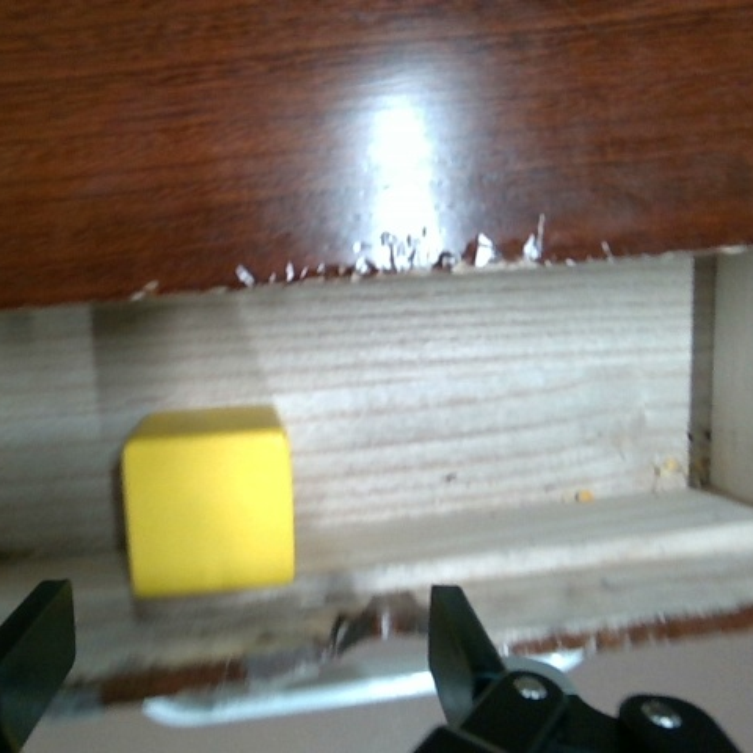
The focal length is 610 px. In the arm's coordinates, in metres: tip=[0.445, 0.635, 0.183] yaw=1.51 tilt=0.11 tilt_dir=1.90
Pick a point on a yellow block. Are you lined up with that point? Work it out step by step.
Yellow block: pixel (207, 482)
Going straight down, the gripper lands at: (252, 559)
Error right in the image ≈ -0.014 m
Error up in the image ≈ 0.025 m
Image right, in the arm's axes = (cos(yaw), sin(yaw)) = (cos(1.51), sin(1.51)) = (0.061, 0.998)
Image up, in the arm's axes = (-sin(yaw), cos(yaw)) = (-0.998, 0.061)
Move = error right × image right + error up × image up = -0.014 × (0.061, 0.998) + 0.025 × (-0.998, 0.061) = (-0.026, -0.012) m
New position = tip + move = (0.445, 0.635) + (-0.026, -0.012) = (0.419, 0.623) m
Length of the move = √((-0.026)² + (-0.012)²) = 0.029 m
Lined up (within 0.02 m)? 0.029 ≥ 0.02, so no
